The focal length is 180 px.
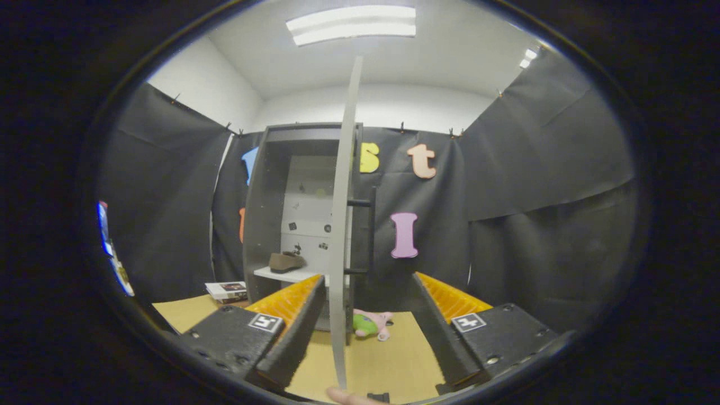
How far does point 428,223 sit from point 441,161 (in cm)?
49.6

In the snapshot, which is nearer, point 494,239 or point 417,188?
point 494,239

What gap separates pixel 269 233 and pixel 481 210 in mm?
1129

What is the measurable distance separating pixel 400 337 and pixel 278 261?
0.652m

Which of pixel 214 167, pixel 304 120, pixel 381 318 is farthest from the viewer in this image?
pixel 304 120

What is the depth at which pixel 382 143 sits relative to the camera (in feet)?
4.079

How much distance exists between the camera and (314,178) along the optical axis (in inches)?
33.63

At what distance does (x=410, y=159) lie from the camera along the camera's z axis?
3.839 feet

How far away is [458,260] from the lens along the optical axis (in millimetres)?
947

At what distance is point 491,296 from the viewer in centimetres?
68.6

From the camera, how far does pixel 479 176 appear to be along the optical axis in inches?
37.63

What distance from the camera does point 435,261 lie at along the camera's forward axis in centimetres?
98.2

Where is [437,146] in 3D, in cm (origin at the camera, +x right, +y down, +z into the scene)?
(51.7, -47.6, 116.8)

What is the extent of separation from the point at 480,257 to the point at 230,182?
1767 mm

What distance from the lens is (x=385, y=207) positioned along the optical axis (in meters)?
1.115

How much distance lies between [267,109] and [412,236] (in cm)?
222.0

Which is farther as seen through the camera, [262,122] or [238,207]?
[262,122]

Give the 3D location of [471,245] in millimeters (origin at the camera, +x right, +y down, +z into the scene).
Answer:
(653, 292, 955)

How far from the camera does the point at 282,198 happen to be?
0.812 meters

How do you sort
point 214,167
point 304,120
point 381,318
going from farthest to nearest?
point 304,120, point 214,167, point 381,318

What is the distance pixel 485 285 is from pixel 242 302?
4.392 ft

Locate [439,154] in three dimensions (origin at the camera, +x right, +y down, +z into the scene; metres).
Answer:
(0.514, -0.395, 1.148)
